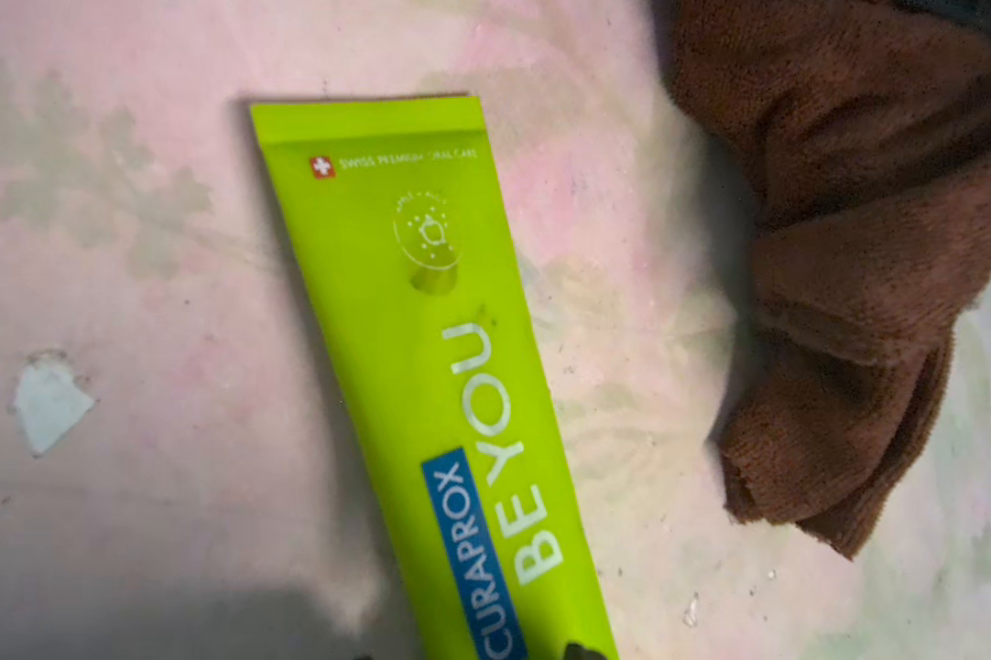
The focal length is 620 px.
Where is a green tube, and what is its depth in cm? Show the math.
Location: (386, 181)
Edge pixels: (370, 476), (554, 416)
Apparent size = sqrt((554 - 370)^2 + (476 - 416)^2) = 194 px
Real size ≈ 3.3 cm
Distance from the camera = focal length * real size / apparent size = 620 * 3.3 / 194 = 10.5 cm
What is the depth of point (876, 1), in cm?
13.2
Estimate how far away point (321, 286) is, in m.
0.097
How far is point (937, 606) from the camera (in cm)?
20.5
